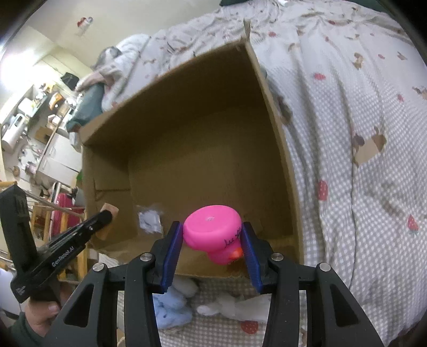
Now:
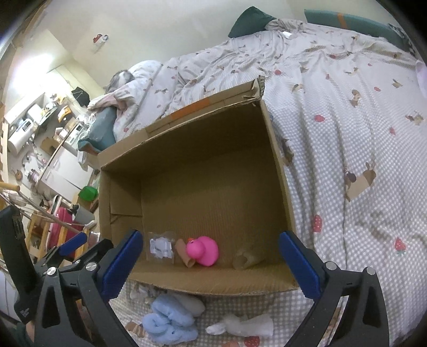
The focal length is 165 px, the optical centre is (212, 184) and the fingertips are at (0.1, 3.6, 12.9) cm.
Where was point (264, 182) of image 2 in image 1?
[260, 142]
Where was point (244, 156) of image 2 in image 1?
[236, 114]
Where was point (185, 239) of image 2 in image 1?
[174, 211]
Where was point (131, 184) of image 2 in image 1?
[117, 157]
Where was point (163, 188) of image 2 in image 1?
[150, 157]
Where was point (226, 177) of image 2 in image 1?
[217, 139]
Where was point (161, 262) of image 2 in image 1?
[152, 237]
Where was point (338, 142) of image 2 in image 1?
[342, 101]
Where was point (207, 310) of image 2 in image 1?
[200, 290]
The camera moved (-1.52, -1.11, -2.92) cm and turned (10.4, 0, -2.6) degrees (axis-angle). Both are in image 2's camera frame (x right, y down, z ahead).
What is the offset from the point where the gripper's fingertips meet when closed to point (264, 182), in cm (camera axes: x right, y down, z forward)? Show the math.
In image 1: (260, 142)
Lens distortion: small
Corrected for the turn = (260, 142) rotated by (-10.4, 0, 2.6) degrees = (260, 175)
Disparity in y = 175 - 182 = -7 px, too small to triangulate
Depth ≈ 23.1 cm
Right of the camera ≈ 7.6 cm
Down from the camera ≈ -0.4 cm
Offset = (right, down, depth) - fingertips = (7.6, -0.4, 23.1) - (0.1, 3.6, 12.9) = (7.5, -4.0, 10.2) cm
Between the fingers? no
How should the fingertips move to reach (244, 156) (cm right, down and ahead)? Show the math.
In image 1: (236, 114)
Lens distortion: small
Corrected for the turn = (236, 114) rotated by (-10.4, 0, 2.6) degrees = (237, 148)
Disparity in y = 148 - 156 = -8 px, too small to triangulate
Depth ≈ 25.1 cm
Right of the camera ≈ 5.1 cm
Down from the camera ≈ -4.5 cm
Offset = (right, down, depth) - fingertips = (5.1, -4.5, 25.1) - (0.1, 3.6, 12.9) = (5.0, -8.1, 12.2) cm
Between the fingers? no
